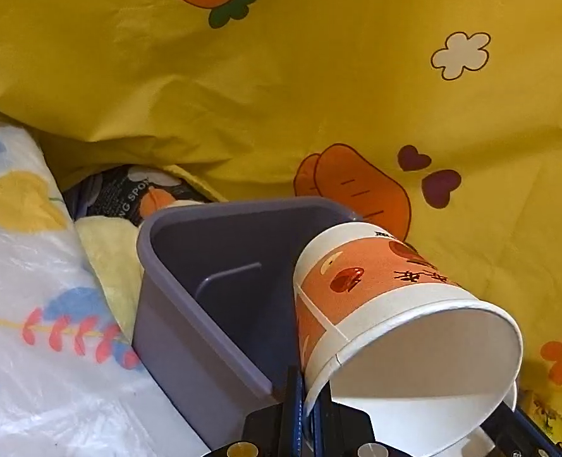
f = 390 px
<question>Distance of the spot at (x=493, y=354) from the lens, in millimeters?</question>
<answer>120 millimeters</answer>
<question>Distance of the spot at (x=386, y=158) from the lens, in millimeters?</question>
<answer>402 millimeters</answer>
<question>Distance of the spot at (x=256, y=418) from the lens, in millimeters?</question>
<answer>88 millimeters</answer>
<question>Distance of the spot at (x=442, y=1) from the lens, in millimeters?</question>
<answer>347 millimeters</answer>
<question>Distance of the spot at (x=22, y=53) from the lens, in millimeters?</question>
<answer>265 millimeters</answer>
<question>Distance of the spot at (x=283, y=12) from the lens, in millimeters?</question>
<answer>424 millimeters</answer>
